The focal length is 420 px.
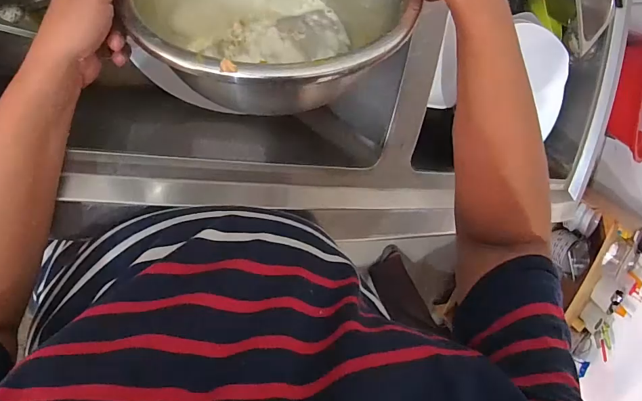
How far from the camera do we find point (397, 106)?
0.465 metres

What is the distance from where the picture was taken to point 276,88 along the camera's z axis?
0.384 meters

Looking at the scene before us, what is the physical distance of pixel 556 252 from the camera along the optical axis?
5.969 feet

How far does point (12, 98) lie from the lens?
0.741 feet

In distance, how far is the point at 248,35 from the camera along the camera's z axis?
41.8cm

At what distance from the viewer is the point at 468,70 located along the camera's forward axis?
1.020ft

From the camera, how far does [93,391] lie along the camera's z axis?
0.551 ft

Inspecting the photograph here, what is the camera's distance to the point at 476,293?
34.8 cm

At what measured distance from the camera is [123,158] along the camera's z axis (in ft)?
1.120

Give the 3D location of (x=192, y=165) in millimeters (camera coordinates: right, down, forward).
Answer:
(-119, -32, 375)
